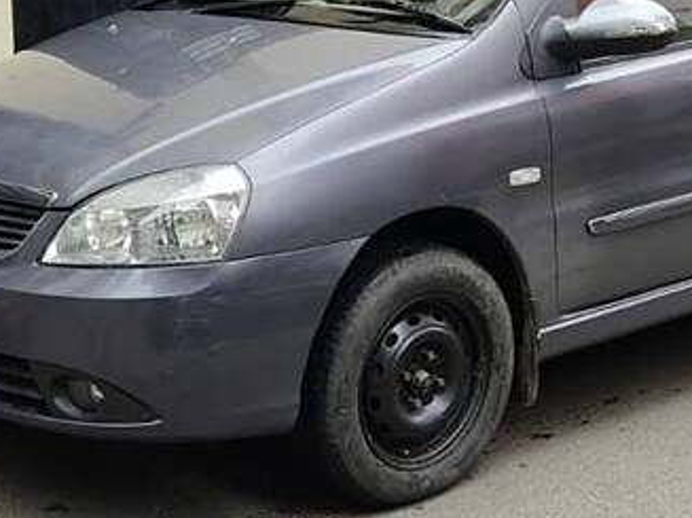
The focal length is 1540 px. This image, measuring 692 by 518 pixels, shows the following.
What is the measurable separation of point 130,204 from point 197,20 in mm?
1118

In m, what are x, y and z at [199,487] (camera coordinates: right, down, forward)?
(-0.39, 0.61, 4.17)

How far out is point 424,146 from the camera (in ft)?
12.6

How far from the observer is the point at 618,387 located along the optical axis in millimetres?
4939

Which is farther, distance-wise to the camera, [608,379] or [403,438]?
[608,379]

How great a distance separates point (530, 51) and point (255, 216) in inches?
40.2

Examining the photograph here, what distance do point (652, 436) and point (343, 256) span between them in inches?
52.4

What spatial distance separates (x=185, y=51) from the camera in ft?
13.8

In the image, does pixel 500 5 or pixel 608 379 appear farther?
pixel 608 379

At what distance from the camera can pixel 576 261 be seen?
167 inches

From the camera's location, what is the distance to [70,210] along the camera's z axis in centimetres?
359

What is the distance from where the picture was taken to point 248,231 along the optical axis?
3.54 meters

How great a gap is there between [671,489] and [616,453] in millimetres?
299

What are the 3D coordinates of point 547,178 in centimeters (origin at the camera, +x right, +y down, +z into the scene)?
(54, -22, 411)

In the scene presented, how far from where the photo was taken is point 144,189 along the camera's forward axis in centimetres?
358

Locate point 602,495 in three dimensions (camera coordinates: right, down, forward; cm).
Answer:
(68, 63, 408)

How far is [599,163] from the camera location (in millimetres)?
4232

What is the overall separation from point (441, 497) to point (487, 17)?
1288 mm

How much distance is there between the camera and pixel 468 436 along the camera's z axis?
4.08 meters

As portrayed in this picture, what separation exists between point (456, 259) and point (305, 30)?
0.79m
